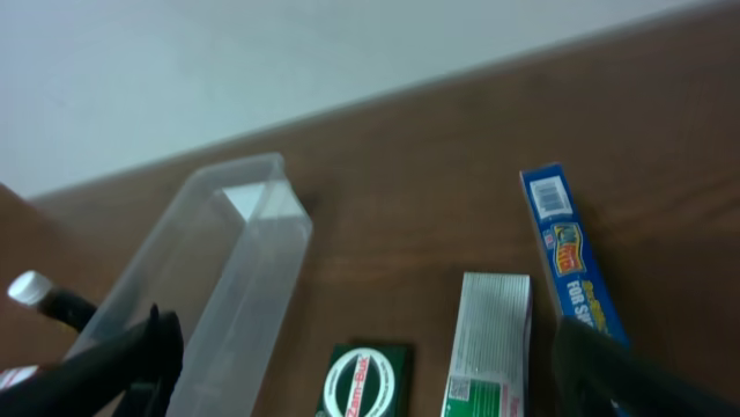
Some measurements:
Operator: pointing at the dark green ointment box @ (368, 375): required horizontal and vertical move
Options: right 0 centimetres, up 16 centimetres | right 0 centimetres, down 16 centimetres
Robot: right 0 centimetres, down 16 centimetres
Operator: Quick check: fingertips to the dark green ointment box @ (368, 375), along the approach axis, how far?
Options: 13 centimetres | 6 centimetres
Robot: 13 centimetres
